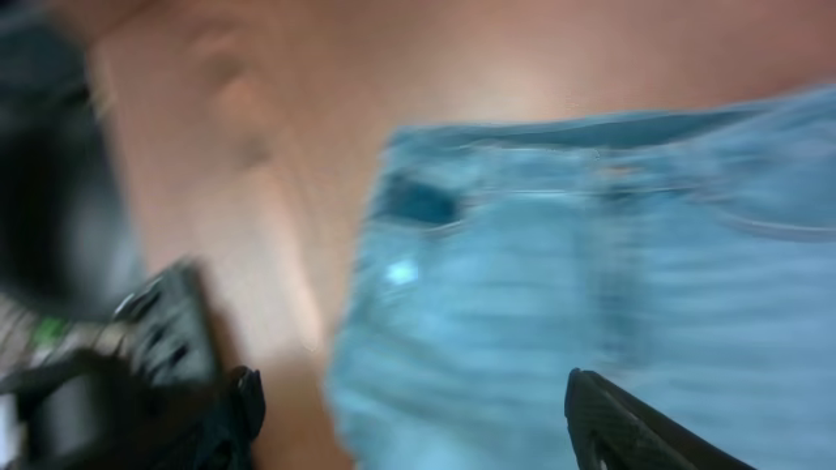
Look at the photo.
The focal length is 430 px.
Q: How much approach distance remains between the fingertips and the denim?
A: 9.1 in
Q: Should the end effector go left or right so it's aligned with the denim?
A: right
